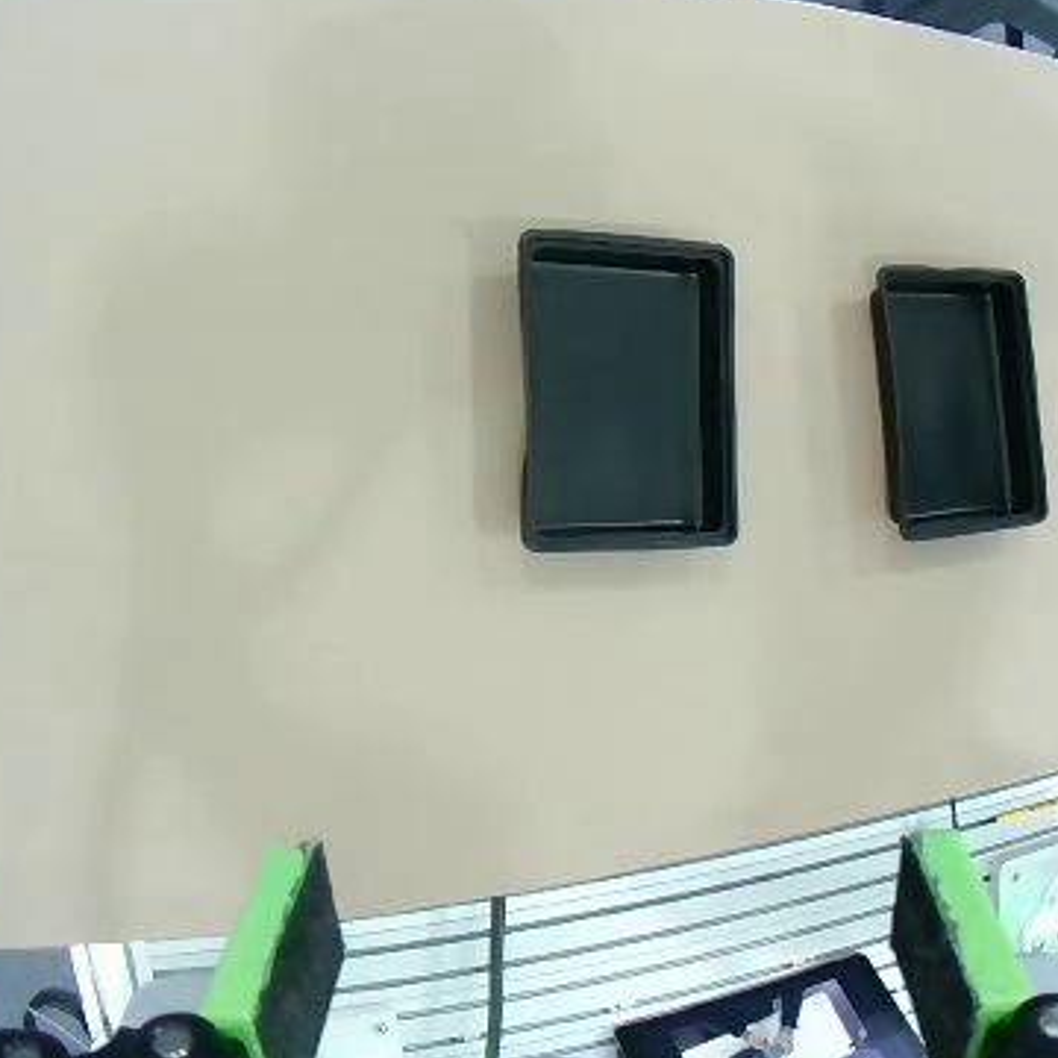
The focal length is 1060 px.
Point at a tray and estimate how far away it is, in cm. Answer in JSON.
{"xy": [630, 448], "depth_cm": 66.0}
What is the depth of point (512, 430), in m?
0.634
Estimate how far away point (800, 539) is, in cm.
70.9
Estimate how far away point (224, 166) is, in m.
0.565
